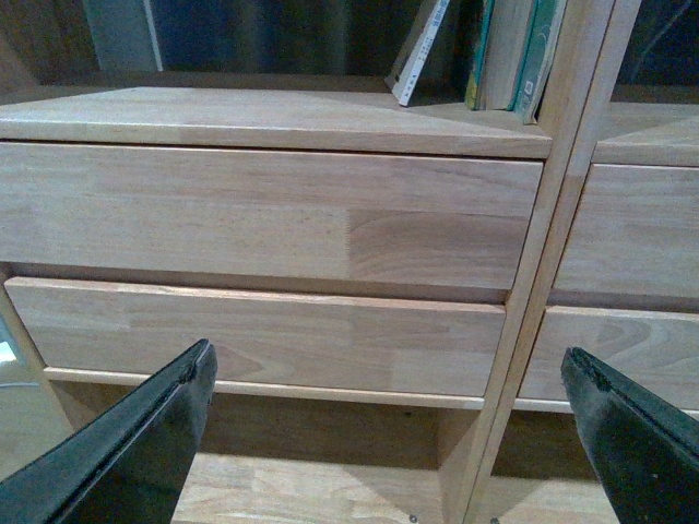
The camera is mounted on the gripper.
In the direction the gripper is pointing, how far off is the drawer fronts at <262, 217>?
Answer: 0.304 m ahead.
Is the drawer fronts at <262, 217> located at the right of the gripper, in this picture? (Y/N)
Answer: N
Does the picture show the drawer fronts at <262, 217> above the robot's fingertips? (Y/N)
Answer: Y.
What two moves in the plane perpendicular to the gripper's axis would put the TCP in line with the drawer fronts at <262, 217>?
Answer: Move the gripper 0.090 m left and 0.096 m down.
